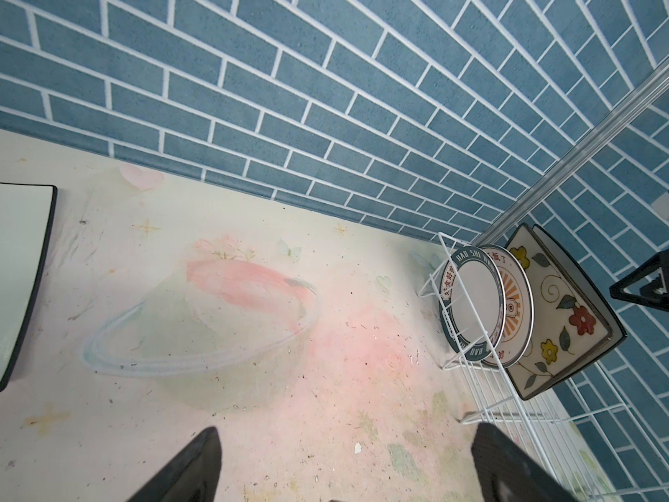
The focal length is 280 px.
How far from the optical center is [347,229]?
1.952 feet

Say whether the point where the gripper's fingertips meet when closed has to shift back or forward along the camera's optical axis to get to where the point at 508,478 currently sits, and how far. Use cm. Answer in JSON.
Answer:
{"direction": "back", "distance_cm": 2.2}

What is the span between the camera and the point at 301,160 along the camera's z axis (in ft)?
1.739

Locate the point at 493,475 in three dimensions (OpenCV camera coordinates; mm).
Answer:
(46, 60, 74)

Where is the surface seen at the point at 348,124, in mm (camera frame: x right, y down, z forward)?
(25, -201, 503)

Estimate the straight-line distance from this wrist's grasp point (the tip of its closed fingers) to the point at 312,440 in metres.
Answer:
0.253

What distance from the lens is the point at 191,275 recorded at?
36.5 cm

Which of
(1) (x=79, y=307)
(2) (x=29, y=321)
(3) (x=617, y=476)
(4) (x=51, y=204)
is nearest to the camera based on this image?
(2) (x=29, y=321)

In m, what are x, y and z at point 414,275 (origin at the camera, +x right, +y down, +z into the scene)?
(0.176, 0.052, 0.608)

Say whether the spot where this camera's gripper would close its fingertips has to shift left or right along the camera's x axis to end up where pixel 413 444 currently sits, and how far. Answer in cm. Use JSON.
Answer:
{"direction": "right", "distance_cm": 10.3}

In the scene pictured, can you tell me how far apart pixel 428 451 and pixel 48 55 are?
0.652 meters

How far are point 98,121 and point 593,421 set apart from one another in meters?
1.033

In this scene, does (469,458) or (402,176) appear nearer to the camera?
(469,458)

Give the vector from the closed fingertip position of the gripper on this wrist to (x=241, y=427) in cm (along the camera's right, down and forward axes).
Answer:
(-9.7, 11.0, 18.9)

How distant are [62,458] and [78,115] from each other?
1.299 feet

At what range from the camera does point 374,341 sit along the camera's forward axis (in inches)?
17.03

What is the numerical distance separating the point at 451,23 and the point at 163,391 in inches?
22.61

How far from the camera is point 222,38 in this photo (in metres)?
0.386

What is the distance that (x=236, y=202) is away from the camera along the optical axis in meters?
0.489

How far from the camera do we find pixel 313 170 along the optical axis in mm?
549

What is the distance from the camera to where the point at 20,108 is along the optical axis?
39.0 cm

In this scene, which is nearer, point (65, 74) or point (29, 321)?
point (29, 321)

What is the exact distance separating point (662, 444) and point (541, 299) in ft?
1.274

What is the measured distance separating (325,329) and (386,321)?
127 mm

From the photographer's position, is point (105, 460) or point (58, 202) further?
point (58, 202)

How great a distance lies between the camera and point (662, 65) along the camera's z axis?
56.5cm

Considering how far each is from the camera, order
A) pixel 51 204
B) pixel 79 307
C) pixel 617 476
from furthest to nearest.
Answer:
pixel 617 476
pixel 51 204
pixel 79 307
